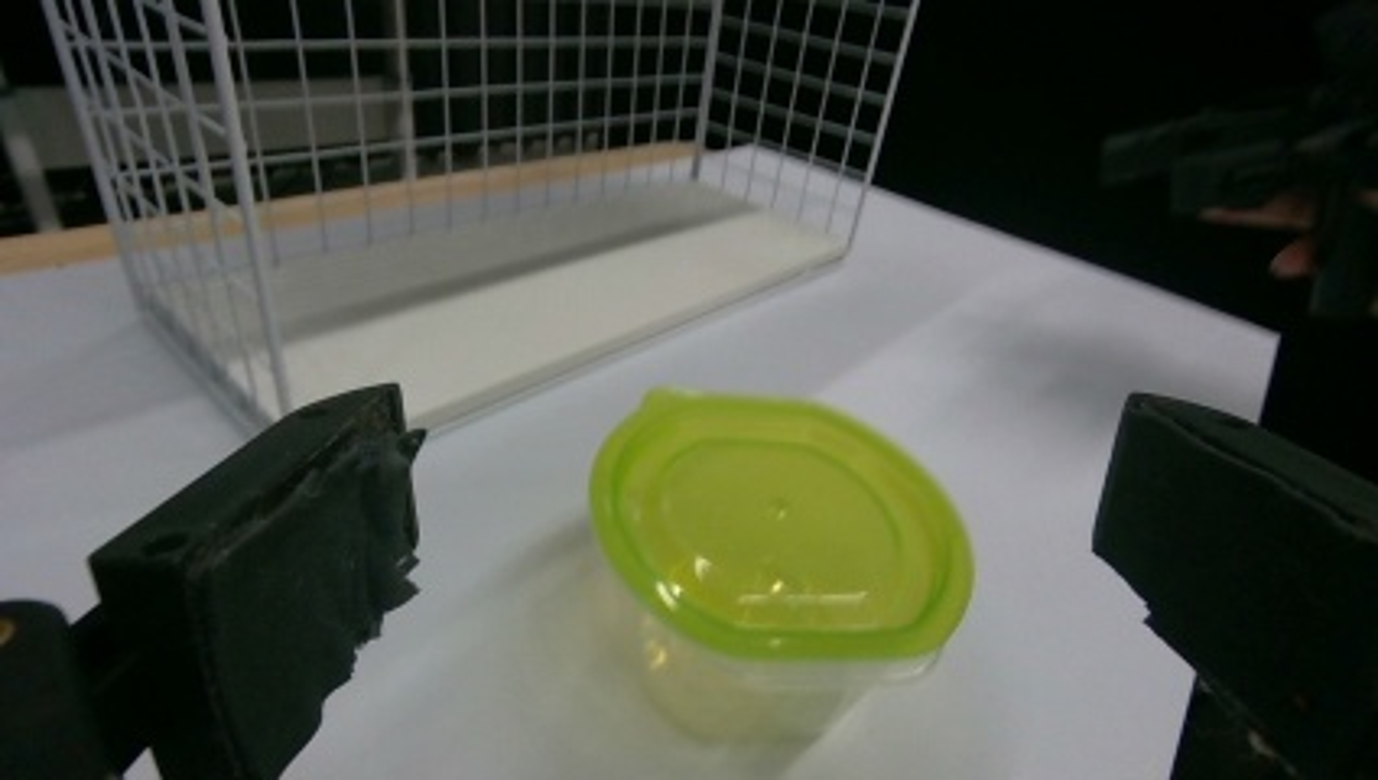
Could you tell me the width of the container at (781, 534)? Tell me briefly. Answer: Close to 96mm.
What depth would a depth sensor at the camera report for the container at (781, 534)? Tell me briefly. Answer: Somewhere near 192mm.
